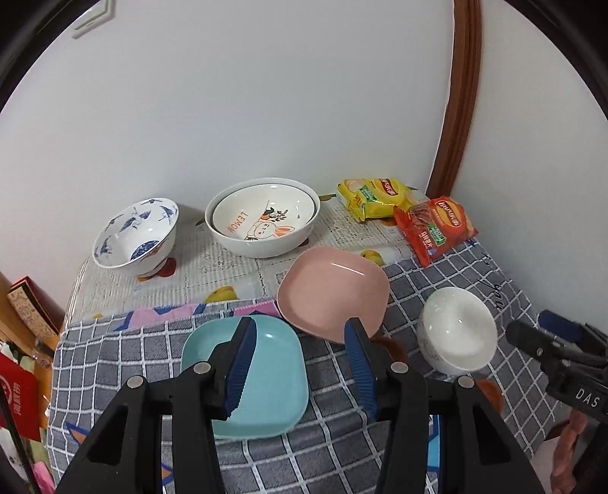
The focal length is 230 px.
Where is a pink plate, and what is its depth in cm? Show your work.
Location: (330, 285)
Edge pixels: (284, 278), (384, 311)
Apparent span = sqrt((384 - 284)**2 + (311 - 278)**2) = 105 px
True span ~ 14.5 cm
Depth = focal length * true span / apparent span = 230 * 14.5 / 105 = 31.8 cm
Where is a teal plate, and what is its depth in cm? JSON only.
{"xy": [273, 404], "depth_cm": 22.5}
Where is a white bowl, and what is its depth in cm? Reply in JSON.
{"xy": [136, 242], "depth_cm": 38.3}
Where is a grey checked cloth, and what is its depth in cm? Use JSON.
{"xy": [332, 452], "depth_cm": 19.1}
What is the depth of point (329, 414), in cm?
21.5
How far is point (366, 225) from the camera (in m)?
0.453
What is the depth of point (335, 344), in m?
0.284
